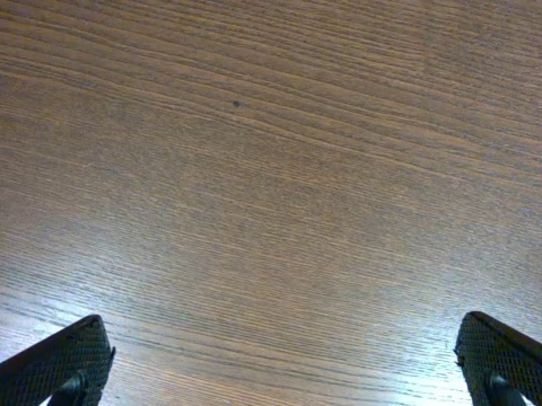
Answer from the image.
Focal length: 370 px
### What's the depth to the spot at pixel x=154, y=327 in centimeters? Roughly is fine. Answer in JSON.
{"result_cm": 26}

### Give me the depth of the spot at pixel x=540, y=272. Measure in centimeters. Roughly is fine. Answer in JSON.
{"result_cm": 21}

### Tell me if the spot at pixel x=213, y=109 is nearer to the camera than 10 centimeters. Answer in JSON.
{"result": false}

